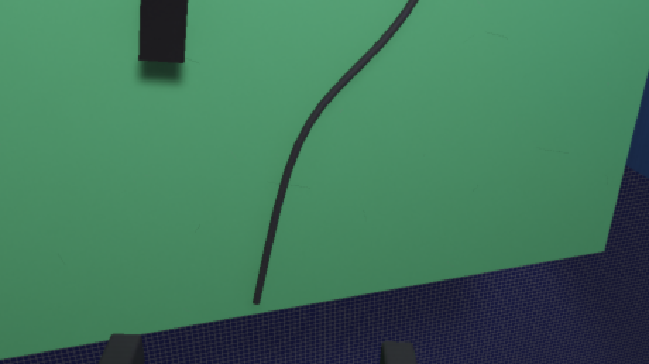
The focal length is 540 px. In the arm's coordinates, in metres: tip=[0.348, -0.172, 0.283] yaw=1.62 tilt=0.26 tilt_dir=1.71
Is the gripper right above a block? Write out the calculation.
Block: at (162, 23)
Going straight down, the gripper lands at: (202, 82)
Error right in the picture ≈ -0.020 m
Error up in the picture ≈ 0.041 m
Picture right, in the arm's axes = (cos(yaw), sin(yaw)) = (cos(1.62), sin(1.62)) = (-0.049, 0.999)
Picture up, in the arm's axes = (-sin(yaw), cos(yaw)) = (-0.999, -0.049)
Move = error right × picture right + error up × picture up = -0.020 × (-0.049, 0.999) + 0.041 × (-0.999, -0.049) = (-0.040, -0.022) m
Goal = tip + move = (0.348, -0.172) + (-0.040, -0.022) = (0.308, -0.194) m
Distance to move = √((-0.040)² + (-0.022)²) = 0.046 m
Lined up (within 0.02 m)? 0.046 ≥ 0.02, so no
